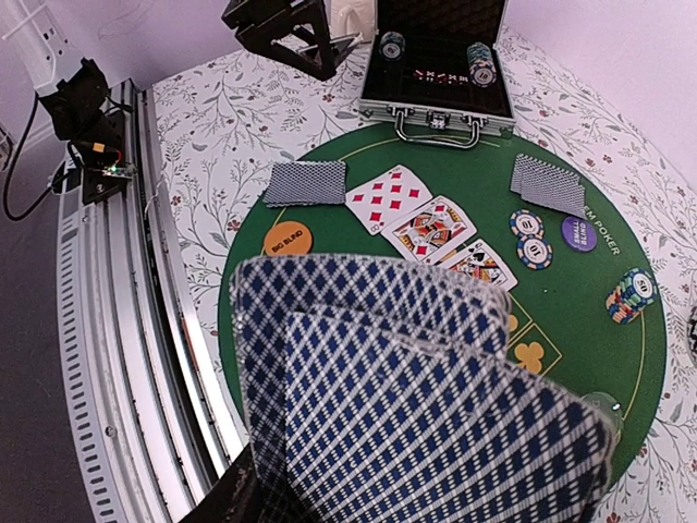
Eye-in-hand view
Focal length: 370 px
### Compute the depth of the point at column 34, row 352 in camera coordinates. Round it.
The point at column 34, row 352 sits about 31 cm away.

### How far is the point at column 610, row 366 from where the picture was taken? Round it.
The depth is 29 cm.

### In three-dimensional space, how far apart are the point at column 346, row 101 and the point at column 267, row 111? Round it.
Just about 11 cm.

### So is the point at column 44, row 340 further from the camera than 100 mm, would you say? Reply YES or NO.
YES

